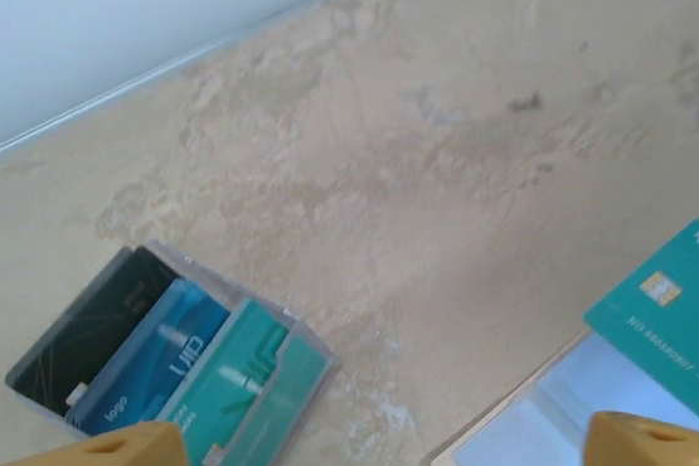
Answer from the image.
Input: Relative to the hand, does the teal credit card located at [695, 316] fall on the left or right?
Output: Right
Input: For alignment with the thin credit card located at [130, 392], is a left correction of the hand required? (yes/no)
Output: Yes
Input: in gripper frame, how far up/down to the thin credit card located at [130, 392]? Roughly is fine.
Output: 9cm down
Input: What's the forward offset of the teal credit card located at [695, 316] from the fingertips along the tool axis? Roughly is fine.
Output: Approx. 7cm
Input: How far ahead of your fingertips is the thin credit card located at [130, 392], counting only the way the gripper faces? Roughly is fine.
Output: Approx. 12cm
